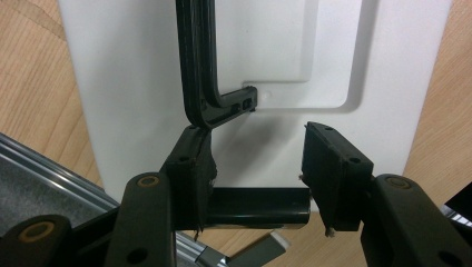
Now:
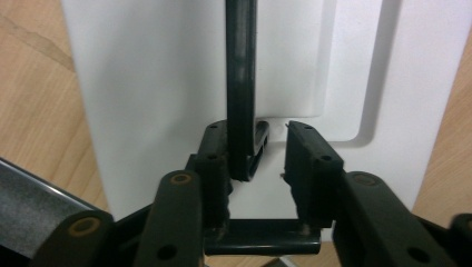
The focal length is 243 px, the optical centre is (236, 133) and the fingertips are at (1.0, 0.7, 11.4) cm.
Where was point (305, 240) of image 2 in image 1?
[296, 210]
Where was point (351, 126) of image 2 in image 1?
[339, 92]
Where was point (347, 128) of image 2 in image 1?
[335, 94]
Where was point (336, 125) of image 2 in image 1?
[324, 90]
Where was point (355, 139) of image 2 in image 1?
[344, 106]
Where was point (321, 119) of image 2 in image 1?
[309, 84]
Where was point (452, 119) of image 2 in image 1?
[441, 90]
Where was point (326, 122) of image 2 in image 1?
[314, 87]
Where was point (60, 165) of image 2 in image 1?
[52, 136]
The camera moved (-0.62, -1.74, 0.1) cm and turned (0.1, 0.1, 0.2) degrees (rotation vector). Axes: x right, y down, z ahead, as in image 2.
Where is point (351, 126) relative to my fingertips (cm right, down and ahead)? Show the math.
Match in image 1: (339, 92)
Lens distortion: small
Without the rotation = (339, 92) rotated by (-0.1, -0.1, -0.2) degrees = (338, 92)
Disparity in y = 92 − 126 = -34 px
Pixels from centre = 92 − 133 = -41 px
Depth = (focal length × move down − pixels from centre × move ahead) ÷ disparity = (243 × (-1.74) − (-41) × 0.1) ÷ (-34) = (-422.82 − (-4.1)) ÷ (-34) = -418.72 ÷ (-34) = 12.3 cm
Right of the camera = (x − centre x) × depth ÷ focal length = (351 − 236) × 12.3 ÷ 243 = 5.8 cm
Down from the camera = (y − centre y) × depth ÷ focal length = (126 − 133) × 12.3 ÷ 243 = -0.4 cm
Offset = (right, down, depth) − fingertips = (5.8, -0.4, 12.3) − (1.0, 0.7, 11.4) = (4.8, -1.1, 0.9) cm
Between the fingers? maybe
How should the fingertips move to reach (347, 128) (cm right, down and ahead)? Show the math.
Match in image 1: (335, 94)
Lens distortion: small
Without the rotation = (335, 94) rotated by (-0.1, -0.1, -0.2) degrees = (334, 94)
Disparity in y = 94 − 128 = -34 px
Pixels from centre = 94 − 133 = -39 px
Depth = (focal length × move down − pixels from centre × move ahead) ÷ disparity = (243 × (-1.74) − (-39) × 0.1) ÷ (-34) = (-422.82 − (-3.9)) ÷ (-34) = -418.92 ÷ (-34) = 12.3 cm
Right of the camera = (x − centre x) × depth ÷ focal length = (347 − 236) × 12.3 ÷ 243 = 5.6 cm
Down from the camera = (y − centre y) × depth ÷ focal length = (128 − 133) × 12.3 ÷ 243 = -0.3 cm
Offset = (right, down, depth) − fingertips = (5.6, -0.3, 12.3) − (1.0, 0.7, 11.4) = (4.6, -1.0, 0.9) cm
Between the fingers? maybe
